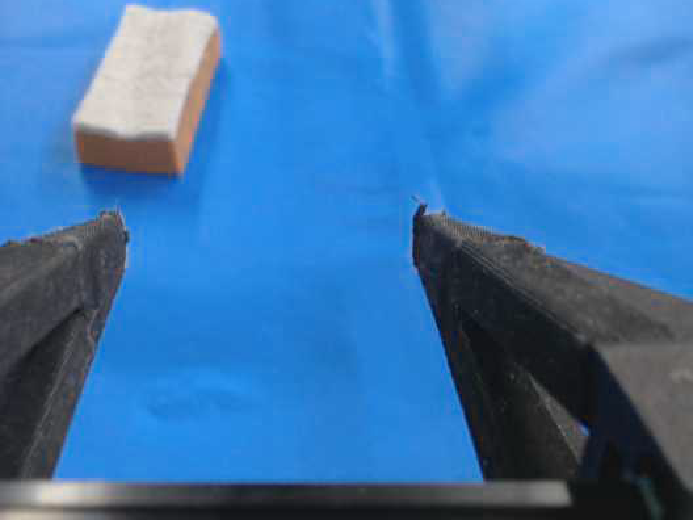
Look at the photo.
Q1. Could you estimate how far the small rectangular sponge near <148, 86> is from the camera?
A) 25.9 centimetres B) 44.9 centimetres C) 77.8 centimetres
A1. B) 44.9 centimetres

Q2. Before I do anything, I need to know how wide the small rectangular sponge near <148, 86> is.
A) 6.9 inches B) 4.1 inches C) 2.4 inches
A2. C) 2.4 inches

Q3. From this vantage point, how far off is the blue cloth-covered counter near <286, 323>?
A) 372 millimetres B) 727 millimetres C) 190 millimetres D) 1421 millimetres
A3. A) 372 millimetres

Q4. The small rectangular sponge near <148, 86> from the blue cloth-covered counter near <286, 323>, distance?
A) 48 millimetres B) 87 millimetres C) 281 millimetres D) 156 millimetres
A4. D) 156 millimetres

